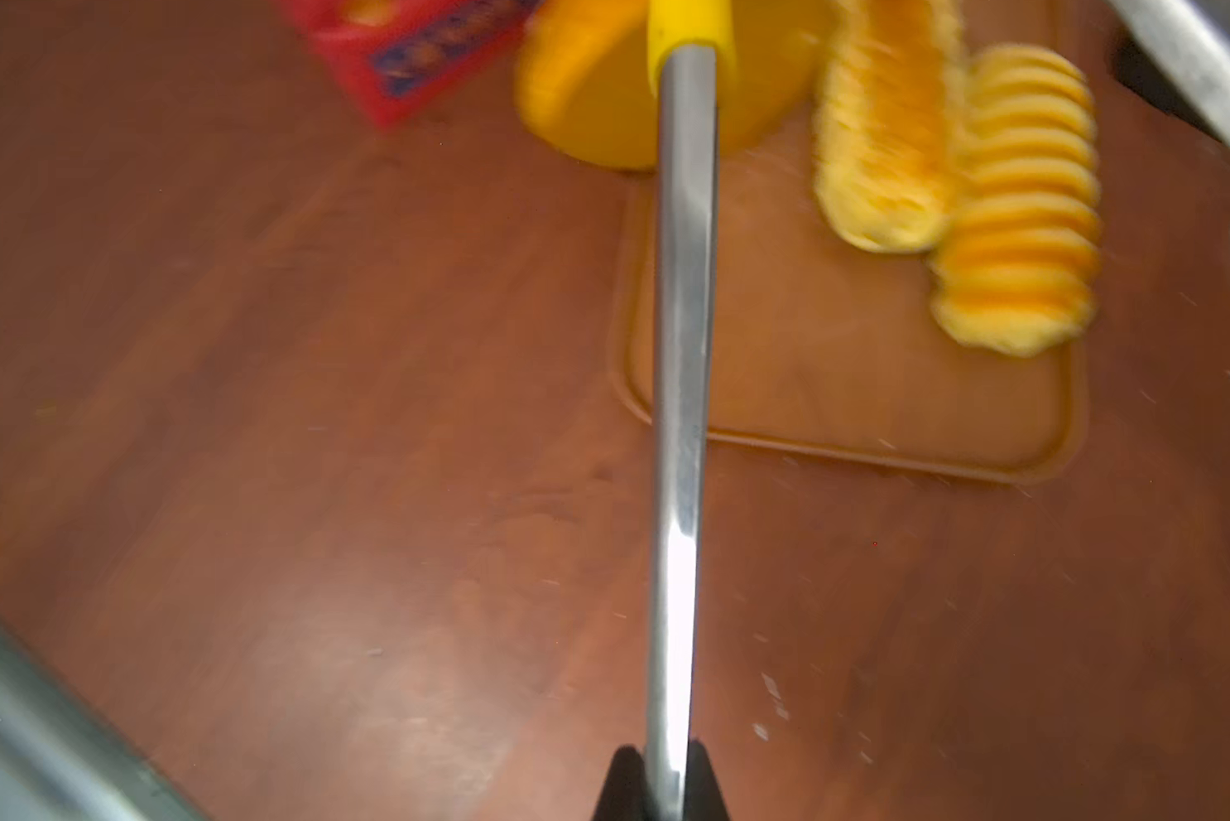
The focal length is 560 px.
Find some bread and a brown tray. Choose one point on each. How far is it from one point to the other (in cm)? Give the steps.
Bread: at (887, 127), depth ≈ 25.1 cm
Brown tray: at (843, 376), depth ≈ 27.5 cm
Offset across the image ≈ 10.1 cm
Depth offset = 27.5 - 25.1 = 2.4 cm
Straight-line distance = √(offset across the image² + depth offset²) = √(10.1² + 2.4²) = 10.4 cm
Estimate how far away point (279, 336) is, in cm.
27.4
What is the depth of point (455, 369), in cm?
27.2
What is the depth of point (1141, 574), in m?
0.260
